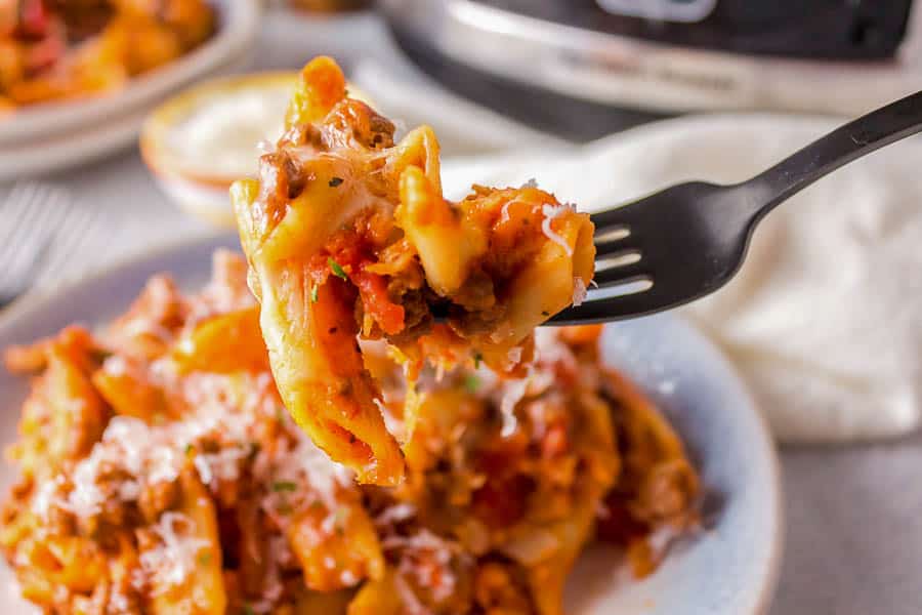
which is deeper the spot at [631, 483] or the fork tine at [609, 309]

The spot at [631, 483].

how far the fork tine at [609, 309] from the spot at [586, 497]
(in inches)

Around 2.1 inches.

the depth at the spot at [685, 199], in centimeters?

Around 26.2 centimeters.

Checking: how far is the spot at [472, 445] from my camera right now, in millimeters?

Around 283 millimeters.

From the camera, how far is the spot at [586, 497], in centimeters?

Around 29.0 centimeters.

